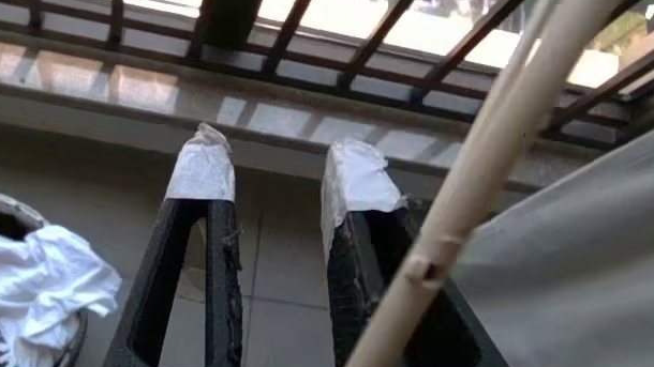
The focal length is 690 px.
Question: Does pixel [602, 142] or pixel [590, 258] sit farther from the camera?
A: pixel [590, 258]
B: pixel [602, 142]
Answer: B

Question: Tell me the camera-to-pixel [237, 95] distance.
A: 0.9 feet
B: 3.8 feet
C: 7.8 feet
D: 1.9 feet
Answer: B

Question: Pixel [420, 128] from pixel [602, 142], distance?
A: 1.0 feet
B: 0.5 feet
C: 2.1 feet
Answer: A

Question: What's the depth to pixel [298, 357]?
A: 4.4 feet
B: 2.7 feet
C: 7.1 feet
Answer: A

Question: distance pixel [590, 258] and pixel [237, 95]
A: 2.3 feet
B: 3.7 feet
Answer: A

